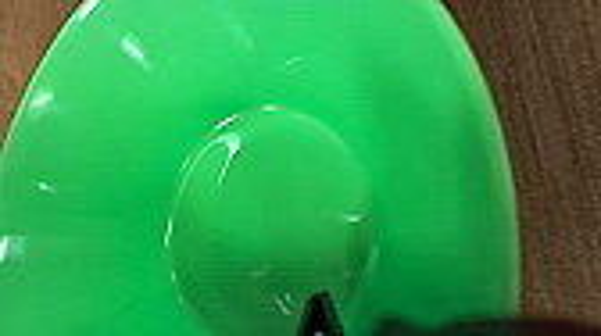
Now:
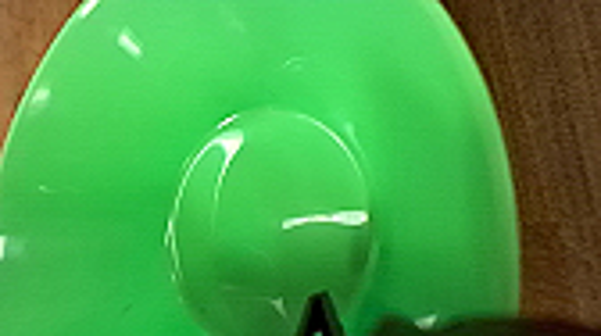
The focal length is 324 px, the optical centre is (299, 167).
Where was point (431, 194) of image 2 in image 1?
[386, 158]
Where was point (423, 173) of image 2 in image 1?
[380, 139]
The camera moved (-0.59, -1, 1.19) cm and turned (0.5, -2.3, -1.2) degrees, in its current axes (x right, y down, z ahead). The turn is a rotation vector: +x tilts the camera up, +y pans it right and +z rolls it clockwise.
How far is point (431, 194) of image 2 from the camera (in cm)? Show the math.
In image 1: (386, 158)
Lens distortion: small
With the camera's turn undone = (386, 158) rotated by (-0.5, 2.3, 1.2) degrees = (400, 163)
Disparity in x = 400 − 431 = -31 px
Pixels from centre = 400 − 299 = 101 px
Depth = (focal length × move right − pixels from centre × move ahead) ÷ disparity = (324 × (-0.59) − 101 × 1.19) ÷ (-31) = (-191.16 − 120.19) ÷ (-31) = -311.35 ÷ (-31) = 10.0 cm
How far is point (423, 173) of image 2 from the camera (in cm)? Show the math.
In image 1: (380, 139)
Lens distortion: small
With the camera's turn undone = (380, 139) rotated by (-0.5, 2.3, 1.2) degrees = (394, 143)
Disparity in y = 143 − 173 = -30 px
Pixels from centre = 143 − 167 = -24 px
Depth = (focal length × move down − pixels from centre × move ahead) ÷ disparity = (324 × (-1) − (-24) × 1.19) ÷ (-30) = (-324 − (-28.56)) ÷ (-30) = -295.44 ÷ (-30) = 9.8 cm
